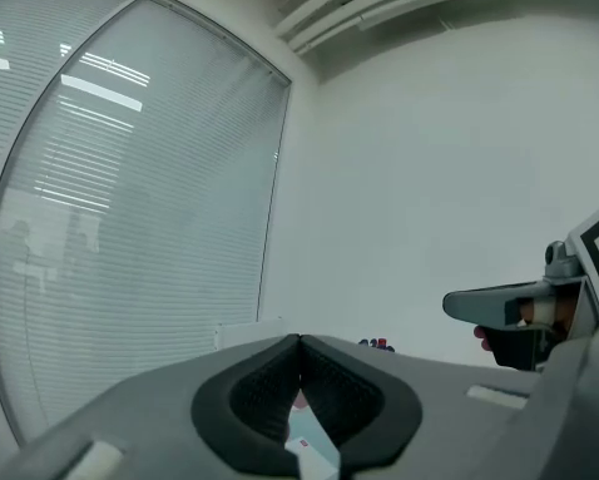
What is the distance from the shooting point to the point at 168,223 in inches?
23.79

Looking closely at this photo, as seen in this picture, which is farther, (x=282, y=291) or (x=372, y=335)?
(x=282, y=291)

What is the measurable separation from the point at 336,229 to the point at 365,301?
1.258 feet

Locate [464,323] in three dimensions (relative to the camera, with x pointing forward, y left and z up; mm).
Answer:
(518, -595, -300)

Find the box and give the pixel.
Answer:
(306,455)

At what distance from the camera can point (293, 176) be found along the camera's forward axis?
1077 millimetres

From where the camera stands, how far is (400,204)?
77.9 centimetres

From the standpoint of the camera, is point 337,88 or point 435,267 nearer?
point 435,267

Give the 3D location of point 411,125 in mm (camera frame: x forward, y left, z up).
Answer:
(806, -573, 589)

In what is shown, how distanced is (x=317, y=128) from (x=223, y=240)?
1031 millimetres

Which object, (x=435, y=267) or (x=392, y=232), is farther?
(x=392, y=232)

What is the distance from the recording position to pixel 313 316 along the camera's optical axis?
92.5 centimetres

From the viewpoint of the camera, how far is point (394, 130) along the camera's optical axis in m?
0.865

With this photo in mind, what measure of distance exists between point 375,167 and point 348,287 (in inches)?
24.32

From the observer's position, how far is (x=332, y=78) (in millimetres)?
1293

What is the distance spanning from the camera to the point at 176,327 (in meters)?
0.591

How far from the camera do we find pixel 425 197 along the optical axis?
713 mm

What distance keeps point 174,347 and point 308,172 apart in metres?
1.166
